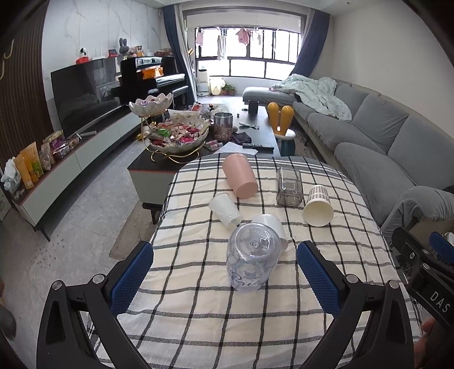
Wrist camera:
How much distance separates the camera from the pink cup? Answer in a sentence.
It's 41.1 centimetres away.

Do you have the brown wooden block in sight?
nope

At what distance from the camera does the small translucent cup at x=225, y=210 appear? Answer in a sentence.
It's 35.1 centimetres away.

